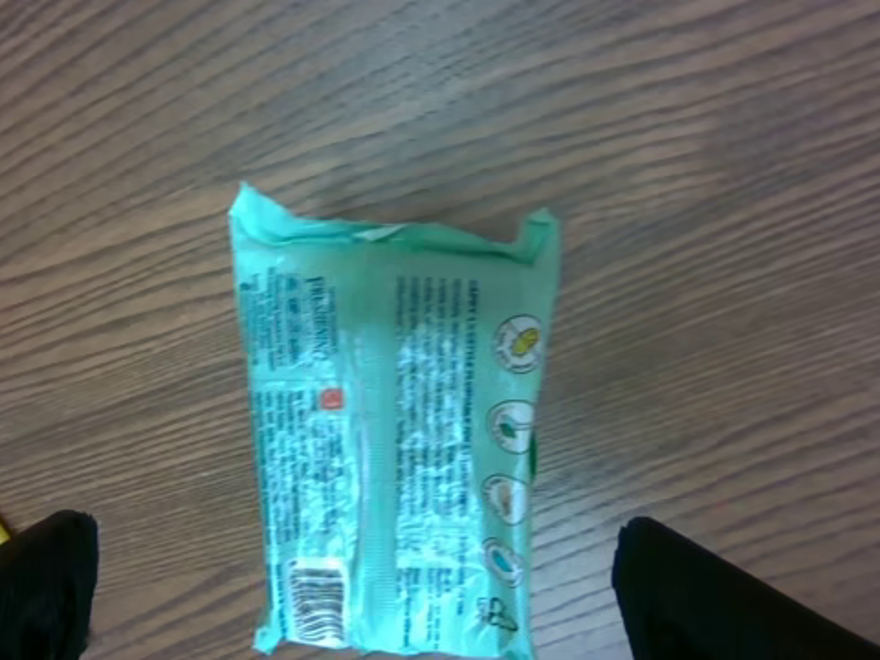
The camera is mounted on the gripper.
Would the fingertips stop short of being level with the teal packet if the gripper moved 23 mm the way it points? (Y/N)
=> Y.
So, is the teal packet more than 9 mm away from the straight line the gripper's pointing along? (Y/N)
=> Y.
